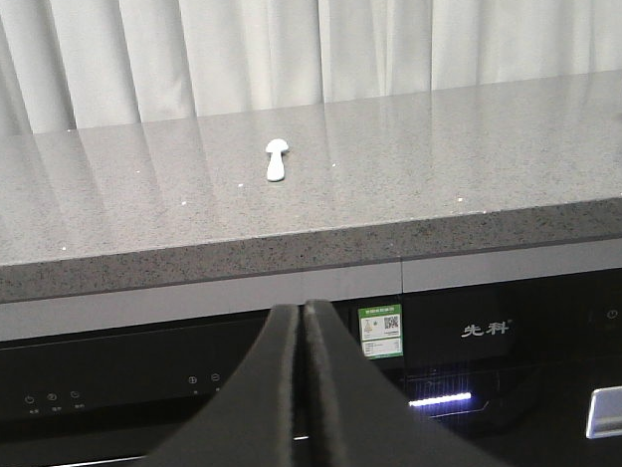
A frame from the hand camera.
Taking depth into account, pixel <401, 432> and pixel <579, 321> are 55.0 cm apart.
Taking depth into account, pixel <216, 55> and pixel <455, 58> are 49.0 cm apart.
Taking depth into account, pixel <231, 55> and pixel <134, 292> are 66.6 cm apart.
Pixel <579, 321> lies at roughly 54.2 cm from the camera.
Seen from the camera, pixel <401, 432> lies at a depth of 6.9 cm.
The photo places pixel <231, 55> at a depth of 99.7 cm.
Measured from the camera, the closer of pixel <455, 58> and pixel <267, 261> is pixel <267, 261>.
